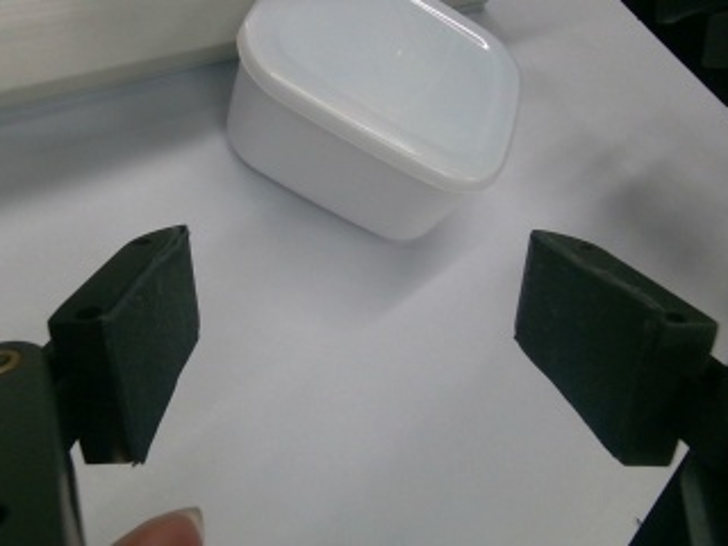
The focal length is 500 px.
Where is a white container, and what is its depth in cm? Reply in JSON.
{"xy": [374, 112], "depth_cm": 19.6}
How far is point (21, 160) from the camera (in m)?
0.207
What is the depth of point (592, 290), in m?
0.085
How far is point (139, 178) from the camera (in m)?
0.222
